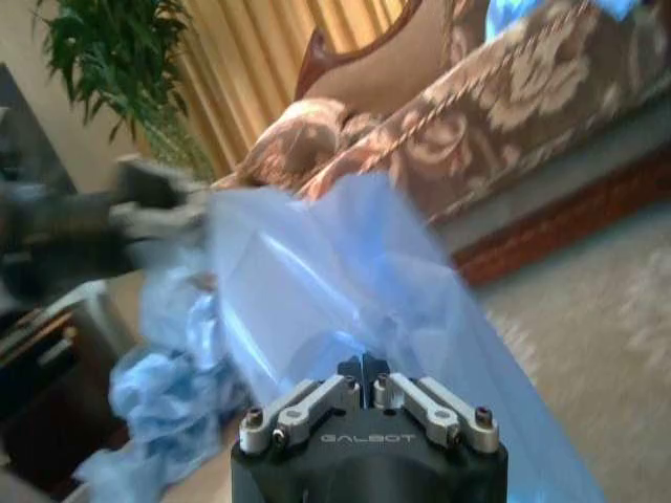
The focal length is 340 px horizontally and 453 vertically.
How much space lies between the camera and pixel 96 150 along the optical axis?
7.227 ft

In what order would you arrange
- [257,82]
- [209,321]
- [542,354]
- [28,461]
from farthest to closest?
[257,82] > [28,461] > [209,321] > [542,354]

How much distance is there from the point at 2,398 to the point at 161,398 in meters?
1.103

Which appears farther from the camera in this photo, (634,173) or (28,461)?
(28,461)

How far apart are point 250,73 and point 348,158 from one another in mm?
1967

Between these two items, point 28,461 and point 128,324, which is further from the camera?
point 128,324

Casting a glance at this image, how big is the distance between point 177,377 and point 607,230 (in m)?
1.420

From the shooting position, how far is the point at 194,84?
2.603 metres

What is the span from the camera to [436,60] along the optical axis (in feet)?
4.810

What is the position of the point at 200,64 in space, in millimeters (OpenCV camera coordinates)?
(-1033, -1080, 2524)

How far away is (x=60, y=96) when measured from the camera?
6.809 ft

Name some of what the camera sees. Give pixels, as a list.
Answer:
- film (336, 261)

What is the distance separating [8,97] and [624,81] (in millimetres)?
2659

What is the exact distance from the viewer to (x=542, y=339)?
754 mm

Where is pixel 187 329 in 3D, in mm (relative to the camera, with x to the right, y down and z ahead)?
(-638, 227, 1422)

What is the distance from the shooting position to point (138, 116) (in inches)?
73.83

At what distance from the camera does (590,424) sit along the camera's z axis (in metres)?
0.564

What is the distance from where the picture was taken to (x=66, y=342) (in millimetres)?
1884
